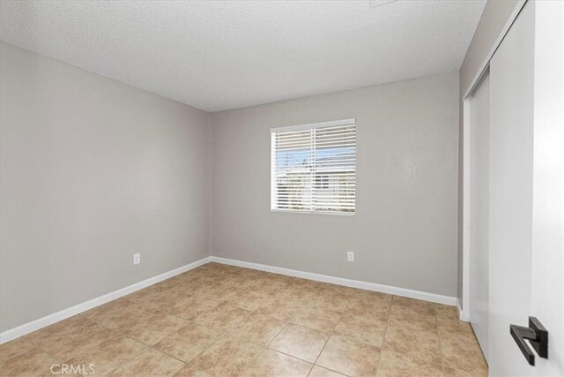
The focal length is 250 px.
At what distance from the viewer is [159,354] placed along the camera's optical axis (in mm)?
1992

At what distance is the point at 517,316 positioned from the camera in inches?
46.1

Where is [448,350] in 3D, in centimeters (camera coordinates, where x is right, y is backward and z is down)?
(134, -203, 130)

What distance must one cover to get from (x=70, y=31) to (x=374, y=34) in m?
2.49

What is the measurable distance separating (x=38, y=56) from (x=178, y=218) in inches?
92.4

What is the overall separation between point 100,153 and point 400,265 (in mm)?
3718

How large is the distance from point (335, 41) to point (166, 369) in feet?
9.55

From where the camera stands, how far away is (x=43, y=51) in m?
2.35

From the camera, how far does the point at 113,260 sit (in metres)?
2.98

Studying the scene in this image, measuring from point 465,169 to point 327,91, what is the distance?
1860mm

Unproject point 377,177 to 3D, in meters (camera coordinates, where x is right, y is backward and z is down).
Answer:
(1.19, -3.15, -0.14)

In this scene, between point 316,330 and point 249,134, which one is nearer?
point 316,330

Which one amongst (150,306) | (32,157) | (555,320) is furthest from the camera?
(150,306)

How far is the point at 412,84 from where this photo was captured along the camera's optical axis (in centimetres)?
294

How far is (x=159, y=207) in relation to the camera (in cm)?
356

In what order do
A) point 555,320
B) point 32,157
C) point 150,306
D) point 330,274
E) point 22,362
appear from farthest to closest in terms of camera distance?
point 330,274
point 150,306
point 32,157
point 22,362
point 555,320

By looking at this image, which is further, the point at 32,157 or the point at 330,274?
the point at 330,274

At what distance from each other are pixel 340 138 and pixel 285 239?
166 centimetres

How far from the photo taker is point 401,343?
2.13m

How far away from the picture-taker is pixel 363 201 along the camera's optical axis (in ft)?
10.6

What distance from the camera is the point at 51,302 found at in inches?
96.5

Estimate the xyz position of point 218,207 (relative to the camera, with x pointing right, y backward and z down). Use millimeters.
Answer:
(-1082, -4344, 318)

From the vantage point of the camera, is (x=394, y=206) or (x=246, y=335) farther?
(x=394, y=206)
